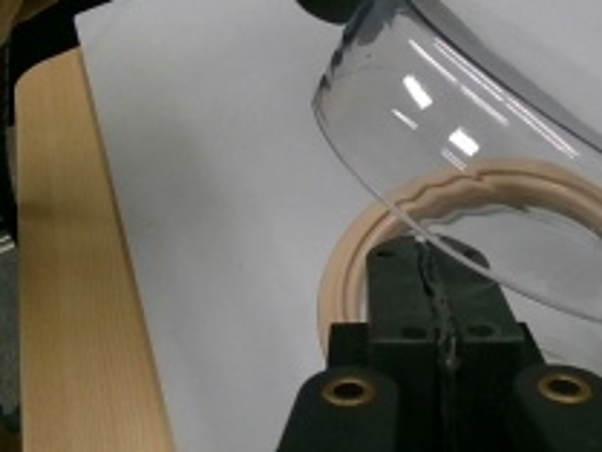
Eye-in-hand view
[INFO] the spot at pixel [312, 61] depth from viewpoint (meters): 0.370
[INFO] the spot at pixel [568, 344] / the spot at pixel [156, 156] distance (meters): 0.235
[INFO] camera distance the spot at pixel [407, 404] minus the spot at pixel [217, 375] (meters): -0.174
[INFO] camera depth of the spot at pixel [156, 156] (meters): 0.352
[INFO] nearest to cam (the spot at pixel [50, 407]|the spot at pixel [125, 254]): spot at pixel [50, 407]
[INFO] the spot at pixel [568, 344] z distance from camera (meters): 0.215
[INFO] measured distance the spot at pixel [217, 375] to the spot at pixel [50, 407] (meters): 0.084
